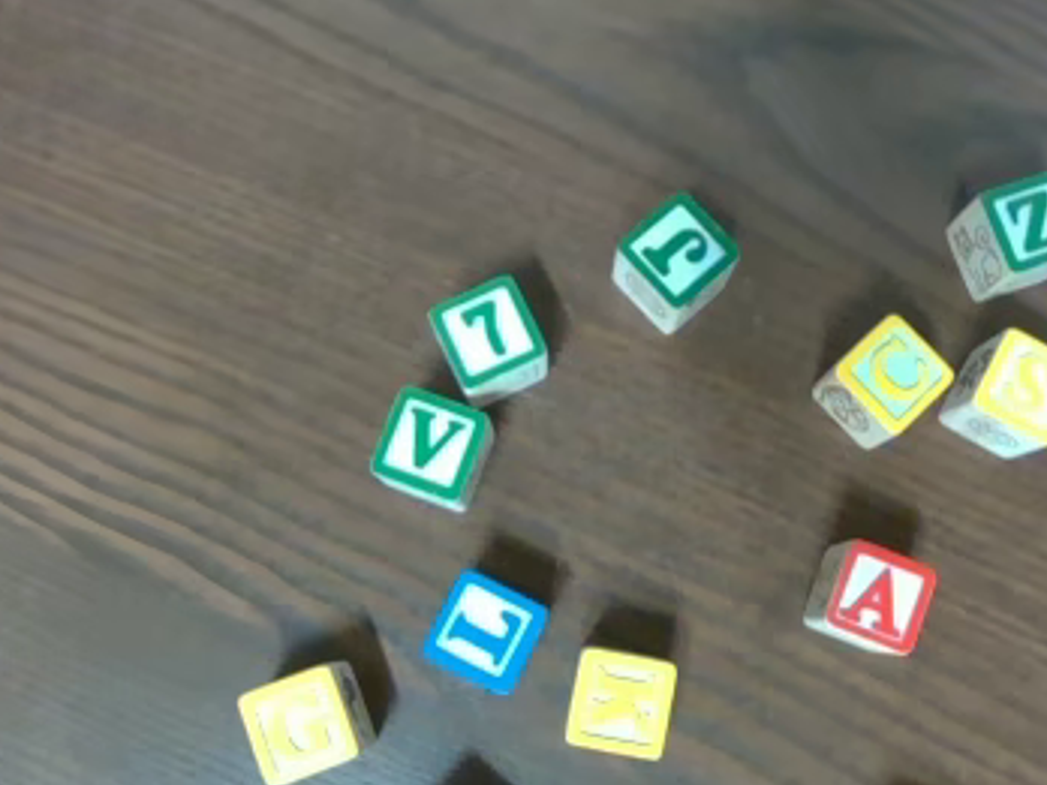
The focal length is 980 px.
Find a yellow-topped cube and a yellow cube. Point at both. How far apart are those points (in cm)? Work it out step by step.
Yellow-topped cube: at (302, 714), depth ≈ 30.0 cm
Yellow cube: at (618, 711), depth ≈ 30.3 cm
Gap across the image ≈ 9.7 cm
Depth gap = 30.3 − 30.0 = 0.3 cm
Straight-line distance = √(gap across the image² + depth gap²) = √(9.7² + 0.3²) = 9.7 cm
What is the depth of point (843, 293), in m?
0.350
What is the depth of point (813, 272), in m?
0.350
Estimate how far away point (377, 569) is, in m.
0.335
